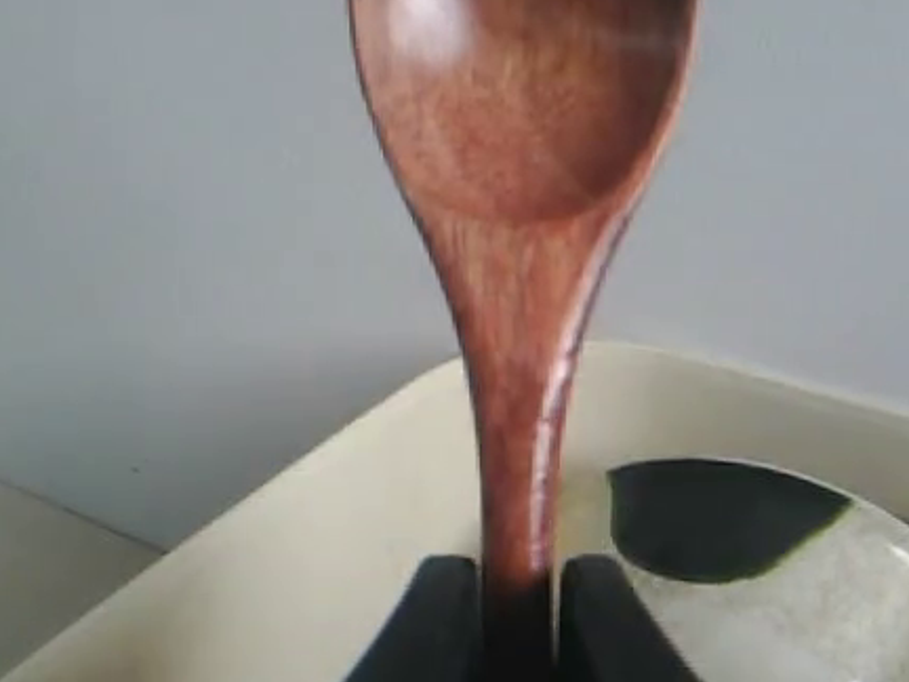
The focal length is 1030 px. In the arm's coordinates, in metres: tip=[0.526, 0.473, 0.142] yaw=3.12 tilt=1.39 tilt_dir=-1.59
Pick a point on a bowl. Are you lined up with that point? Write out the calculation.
Bowl: at (834, 659)
Spot straight below the gripper: (524, 634)
Offset right in the image ≈ 0.066 m
Offset up in the image ≈ 0.062 m (measured in the arm's xy plane; from this camera angle, the point appears below the landing spot)
Image right, in the arm's axes = (cos(yaw), sin(yaw)) = (cos(3.12), sin(3.12)) = (-1.000, 0.022)
Image up, in the arm's axes = (-sin(yaw), cos(yaw)) = (-0.022, -1.000)
Move = offset right · image right + offset up · image up = 0.066 · (-1.000, 0.022) + 0.062 · (-0.022, -1.000) = (-0.067, -0.061) m
Target = tip + move = (0.526, 0.473) + (-0.067, -0.061) = (0.459, 0.412) m
Length of the move = √((-0.067)² + (-0.061)²) = 0.091 m
Lined up (within 0.02 m)? 0.091 ≥ 0.02, so no
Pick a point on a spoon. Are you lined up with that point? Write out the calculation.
Spoon: at (520, 49)
Spot straight below the gripper: (524, 634)
Offset right in the image ≈ -0.002 m
Offset up in the image ≈ 0.023 m
Image right, in the arm's axes = (cos(yaw), sin(yaw)) = (cos(3.12), sin(3.12)) = (-1.000, 0.022)
Image up, in the arm's axes = (-sin(yaw), cos(yaw)) = (-0.022, -1.000)
Move = offset right · image right + offset up · image up = -0.002 · (-1.000, 0.022) + 0.023 · (-0.022, -1.000) = (0.001, -0.023) m
Target = tip + move = (0.526, 0.473) + (0.001, -0.023) = (0.527, 0.450) m
Length of the move = √(0.001² + (-0.023)²) = 0.023 m
Lined up (within 0.02 m)? 0.023 ≥ 0.02, so no
